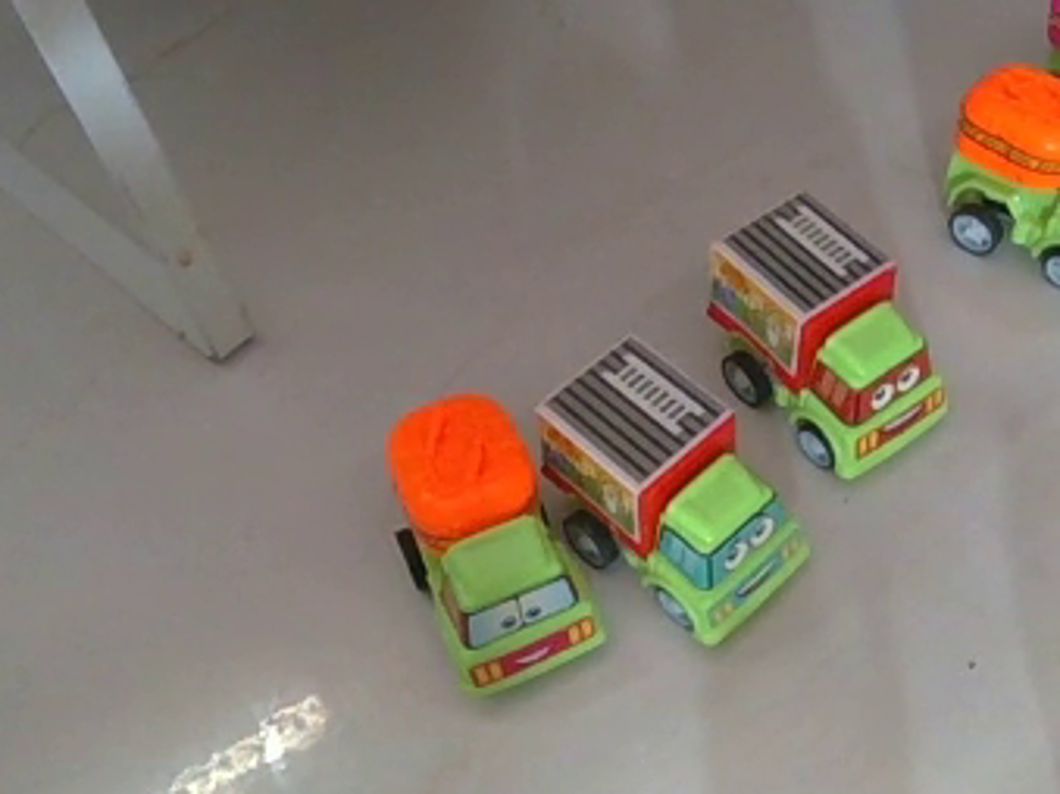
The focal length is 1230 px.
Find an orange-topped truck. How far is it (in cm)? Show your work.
Pixel: (511, 598)
Endpoints: (421, 407), (543, 674)
Span in the image = sqrt((543 - 421)**2 + (674 - 407)**2) = 294 px
True span ~ 5.6 cm
Depth = focal length * true span / span in the image = 1230 * 5.6 / 294 = 23.4 cm
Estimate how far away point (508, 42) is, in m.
0.36
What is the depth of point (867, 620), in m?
0.24
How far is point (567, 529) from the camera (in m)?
0.25
